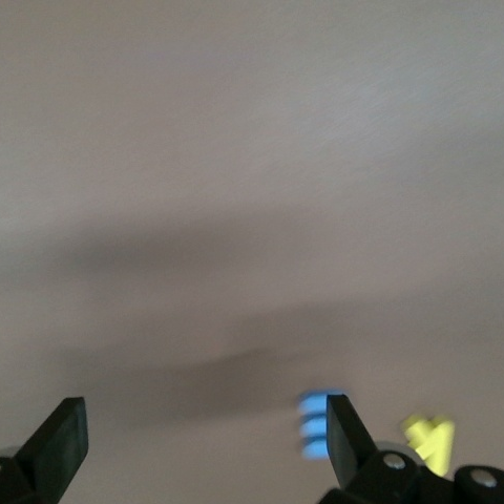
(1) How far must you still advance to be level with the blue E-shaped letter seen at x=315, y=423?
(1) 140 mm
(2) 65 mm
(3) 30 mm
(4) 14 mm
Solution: 2
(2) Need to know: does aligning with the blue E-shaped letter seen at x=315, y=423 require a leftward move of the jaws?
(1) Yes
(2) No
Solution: 2
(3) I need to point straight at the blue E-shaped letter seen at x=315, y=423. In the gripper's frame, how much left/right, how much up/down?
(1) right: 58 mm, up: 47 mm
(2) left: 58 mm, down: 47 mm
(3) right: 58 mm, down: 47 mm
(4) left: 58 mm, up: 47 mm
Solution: 3
